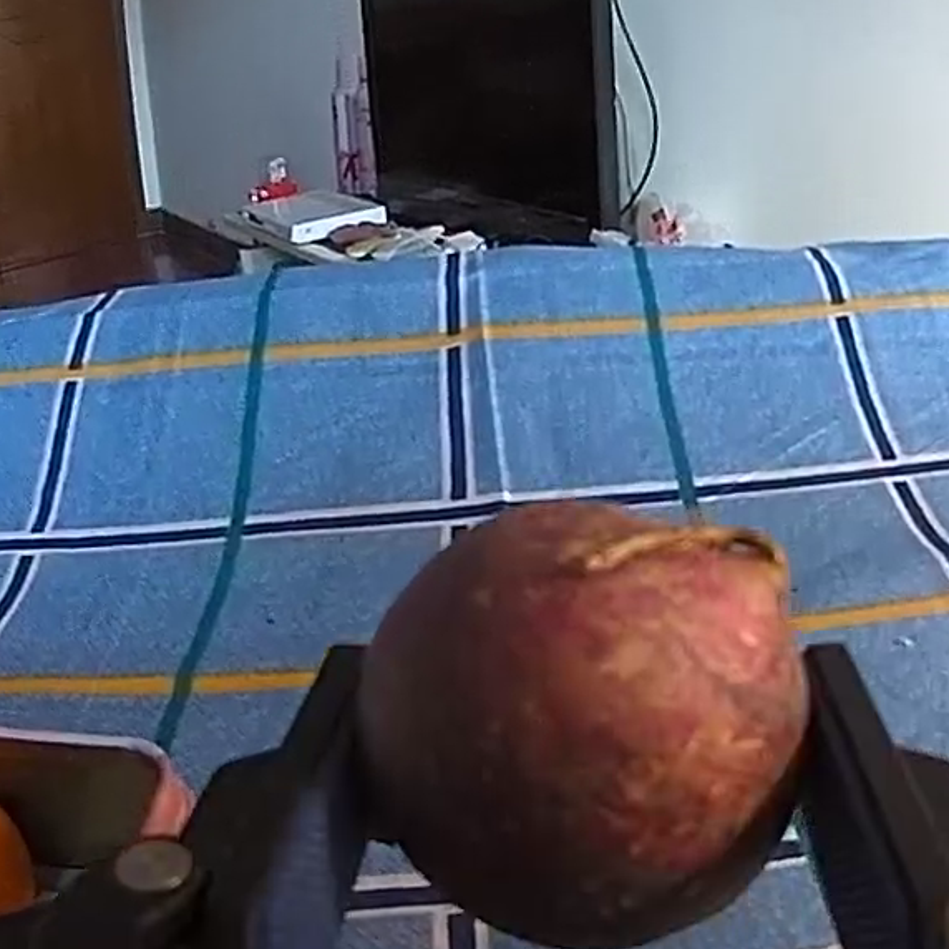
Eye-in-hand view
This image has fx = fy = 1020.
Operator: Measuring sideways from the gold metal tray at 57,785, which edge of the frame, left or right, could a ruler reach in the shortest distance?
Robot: left
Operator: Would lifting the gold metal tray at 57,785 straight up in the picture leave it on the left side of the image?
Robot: yes
